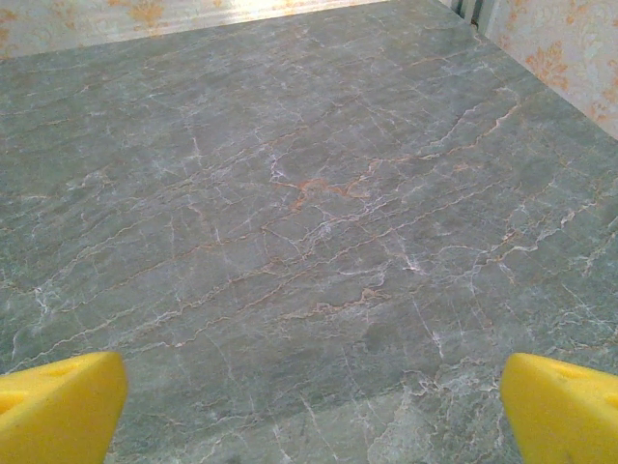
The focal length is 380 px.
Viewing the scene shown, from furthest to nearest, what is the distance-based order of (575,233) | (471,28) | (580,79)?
(471,28), (580,79), (575,233)

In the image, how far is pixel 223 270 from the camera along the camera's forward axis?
0.195 meters

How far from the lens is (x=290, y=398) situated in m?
0.153

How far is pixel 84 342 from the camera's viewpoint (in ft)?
0.567

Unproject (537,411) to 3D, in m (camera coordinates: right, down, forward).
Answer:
(0.048, 0.039, 0.080)

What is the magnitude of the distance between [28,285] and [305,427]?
160mm

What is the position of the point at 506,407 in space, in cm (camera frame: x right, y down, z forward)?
(4.8, 4.4, 9.3)

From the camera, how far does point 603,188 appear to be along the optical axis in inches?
8.61

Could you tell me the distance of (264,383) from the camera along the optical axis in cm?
15.8

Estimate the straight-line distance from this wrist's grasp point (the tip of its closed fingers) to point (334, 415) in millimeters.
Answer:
68

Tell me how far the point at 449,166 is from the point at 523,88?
0.383 feet

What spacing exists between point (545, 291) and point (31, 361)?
9.44 inches

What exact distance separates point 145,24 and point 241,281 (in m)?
0.326

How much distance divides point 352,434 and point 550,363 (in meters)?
0.086

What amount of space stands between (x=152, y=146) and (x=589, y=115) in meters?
0.365

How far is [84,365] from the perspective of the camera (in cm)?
8.0

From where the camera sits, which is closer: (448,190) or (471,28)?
(448,190)

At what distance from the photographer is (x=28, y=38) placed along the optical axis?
361mm

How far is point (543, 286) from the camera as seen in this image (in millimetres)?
180

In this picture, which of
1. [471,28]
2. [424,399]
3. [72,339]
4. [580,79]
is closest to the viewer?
[424,399]

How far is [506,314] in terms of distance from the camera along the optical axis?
172mm

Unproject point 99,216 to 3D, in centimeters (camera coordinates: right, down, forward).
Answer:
(-12.7, -0.8, 22.4)

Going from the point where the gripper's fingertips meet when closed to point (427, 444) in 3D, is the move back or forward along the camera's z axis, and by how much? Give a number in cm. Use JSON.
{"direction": "forward", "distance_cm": 4.7}

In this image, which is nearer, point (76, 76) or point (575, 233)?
point (575, 233)

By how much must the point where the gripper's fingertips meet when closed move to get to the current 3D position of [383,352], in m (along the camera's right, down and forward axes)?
(0.030, 0.018, 0.070)

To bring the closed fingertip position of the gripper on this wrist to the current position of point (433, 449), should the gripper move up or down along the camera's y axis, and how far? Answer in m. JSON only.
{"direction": "down", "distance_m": 0.047}

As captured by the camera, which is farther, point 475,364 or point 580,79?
point 580,79
